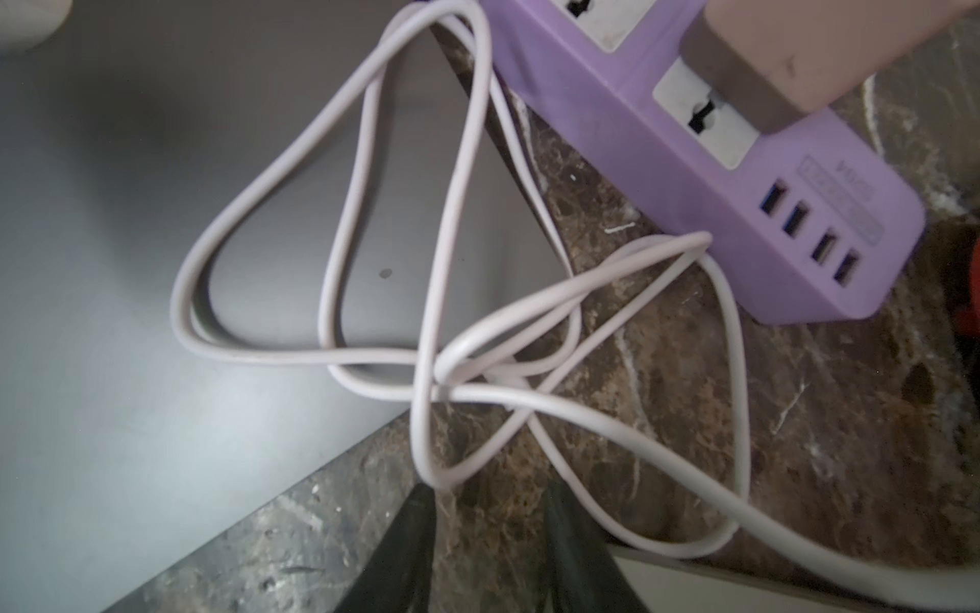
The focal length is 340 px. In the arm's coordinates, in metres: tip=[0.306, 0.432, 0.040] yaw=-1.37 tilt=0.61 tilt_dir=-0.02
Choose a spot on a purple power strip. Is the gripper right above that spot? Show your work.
Purple power strip: at (811, 248)
Where the gripper would land: (480, 471)
Gap right in the picture ≈ 0.098 m
Gap up in the picture ≈ 0.068 m
Picture right, in the arm's axes = (cos(yaw), sin(yaw)) = (cos(-1.37), sin(-1.37)) = (0.199, -0.980)
Picture up, in the arm's axes = (-sin(yaw), cos(yaw)) = (0.980, 0.199)
Move = gap right × picture right + gap up × picture up = 0.098 × (0.199, -0.980) + 0.068 × (0.980, 0.199) = (0.086, -0.083) m
Goal = tip + move = (0.306, 0.432) + (0.086, -0.083) = (0.392, 0.349) m
Distance to move = √(0.086² + (-0.083)²) = 0.120 m
Lined up (within 0.02 m)? 0.120 ≥ 0.02, so no
